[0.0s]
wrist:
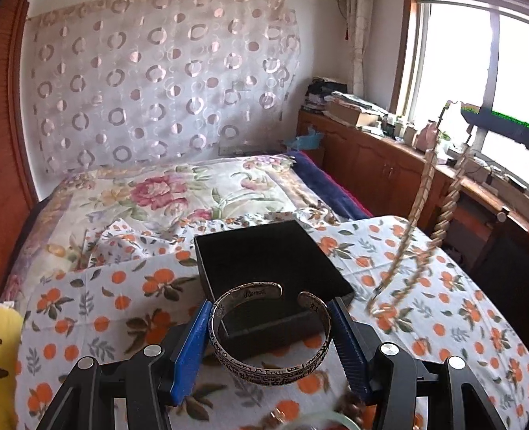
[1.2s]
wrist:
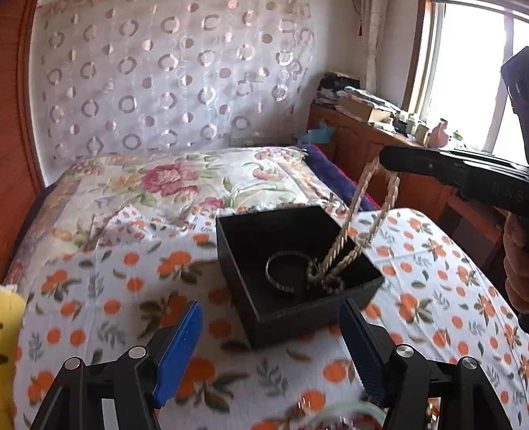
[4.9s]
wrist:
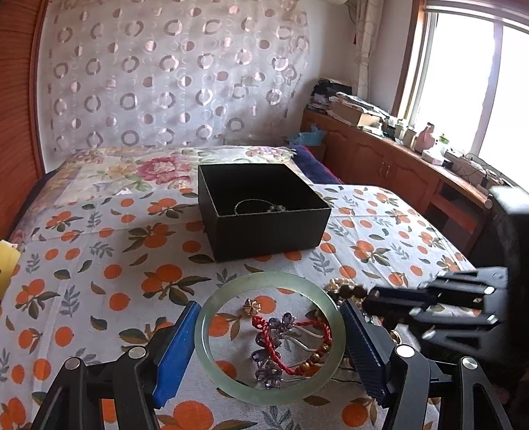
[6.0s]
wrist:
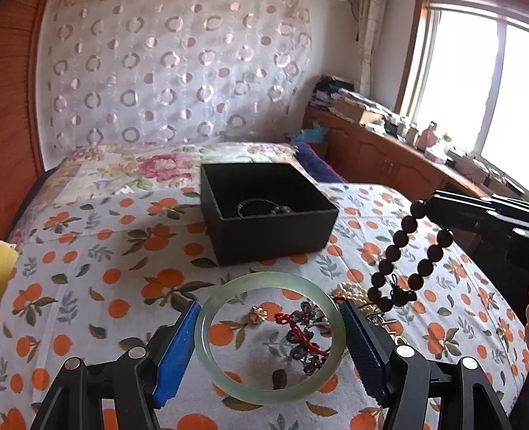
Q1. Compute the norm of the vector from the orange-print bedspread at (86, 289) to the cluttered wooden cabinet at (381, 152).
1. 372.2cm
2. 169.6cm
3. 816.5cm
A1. 2. 169.6cm

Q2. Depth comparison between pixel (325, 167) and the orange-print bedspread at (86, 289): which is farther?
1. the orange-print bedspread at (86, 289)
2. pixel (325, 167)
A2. 2. pixel (325, 167)

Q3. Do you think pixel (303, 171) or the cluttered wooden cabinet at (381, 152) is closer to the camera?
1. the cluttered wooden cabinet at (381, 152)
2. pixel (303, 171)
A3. 2. pixel (303, 171)

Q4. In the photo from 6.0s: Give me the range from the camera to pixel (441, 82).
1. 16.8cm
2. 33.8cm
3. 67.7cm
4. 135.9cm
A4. 4. 135.9cm

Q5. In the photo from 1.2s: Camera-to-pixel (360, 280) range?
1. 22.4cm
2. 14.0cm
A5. 1. 22.4cm

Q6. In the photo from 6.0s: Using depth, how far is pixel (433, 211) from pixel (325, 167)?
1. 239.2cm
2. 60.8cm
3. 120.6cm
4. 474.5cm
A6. 3. 120.6cm

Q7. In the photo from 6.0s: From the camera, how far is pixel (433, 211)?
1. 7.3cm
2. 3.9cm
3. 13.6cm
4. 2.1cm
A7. 3. 13.6cm

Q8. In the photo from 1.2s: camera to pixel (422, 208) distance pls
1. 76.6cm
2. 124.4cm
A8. 2. 124.4cm

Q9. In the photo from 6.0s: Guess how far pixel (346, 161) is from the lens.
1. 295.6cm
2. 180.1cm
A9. 2. 180.1cm

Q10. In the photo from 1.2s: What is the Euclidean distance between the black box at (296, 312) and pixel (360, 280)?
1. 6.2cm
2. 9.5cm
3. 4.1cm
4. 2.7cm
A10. 2. 9.5cm

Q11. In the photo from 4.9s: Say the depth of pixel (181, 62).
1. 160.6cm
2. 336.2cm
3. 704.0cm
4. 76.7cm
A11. 1. 160.6cm

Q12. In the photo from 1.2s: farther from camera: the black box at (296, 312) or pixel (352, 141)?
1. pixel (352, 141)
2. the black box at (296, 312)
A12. 1. pixel (352, 141)

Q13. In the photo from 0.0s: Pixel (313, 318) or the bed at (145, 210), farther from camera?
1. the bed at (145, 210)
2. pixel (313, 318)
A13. 1. the bed at (145, 210)

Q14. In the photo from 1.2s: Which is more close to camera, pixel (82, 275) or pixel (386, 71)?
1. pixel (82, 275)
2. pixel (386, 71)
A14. 1. pixel (82, 275)

